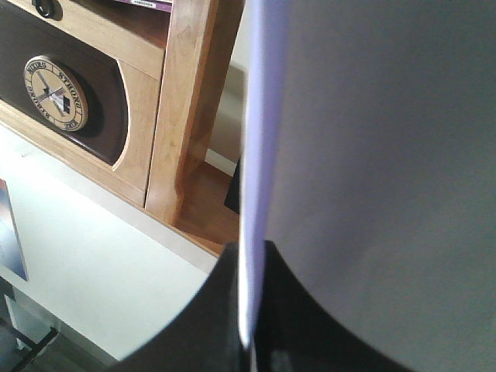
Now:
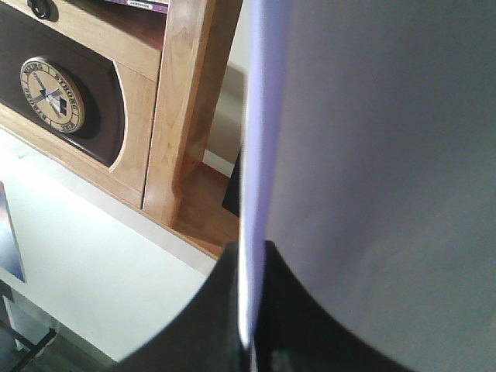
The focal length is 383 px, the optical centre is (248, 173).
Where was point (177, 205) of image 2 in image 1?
[180, 204]
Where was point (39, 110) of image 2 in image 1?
[42, 108]
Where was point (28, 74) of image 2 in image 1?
[32, 72]
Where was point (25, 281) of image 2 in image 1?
[27, 280]
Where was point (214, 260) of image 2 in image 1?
[215, 259]
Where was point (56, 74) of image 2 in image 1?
[60, 72]
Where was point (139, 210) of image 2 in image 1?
[142, 208]
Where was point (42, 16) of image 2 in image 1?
[46, 15]
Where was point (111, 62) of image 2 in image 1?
[115, 61]
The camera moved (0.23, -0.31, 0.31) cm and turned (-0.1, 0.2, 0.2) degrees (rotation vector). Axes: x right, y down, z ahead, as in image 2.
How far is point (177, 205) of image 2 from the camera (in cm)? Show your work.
Match in image 1: (180, 204)
Lens distortion: small
Without the rotation = (180, 204) rotated by (0.1, -0.2, -0.2) degrees = (179, 204)
Parallax in x = 179 - 177 = 2 px, too small to triangulate
Estimated depth ≈ 80.3 cm
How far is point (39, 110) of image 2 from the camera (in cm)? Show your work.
Match in image 1: (42, 108)
Lens distortion: small
Without the rotation = (42, 108) rotated by (0.1, -0.2, -0.2) degrees = (40, 108)
Parallax in y = 108 - 110 = -2 px, too small to triangulate
Estimated depth ≈ 79.6 cm
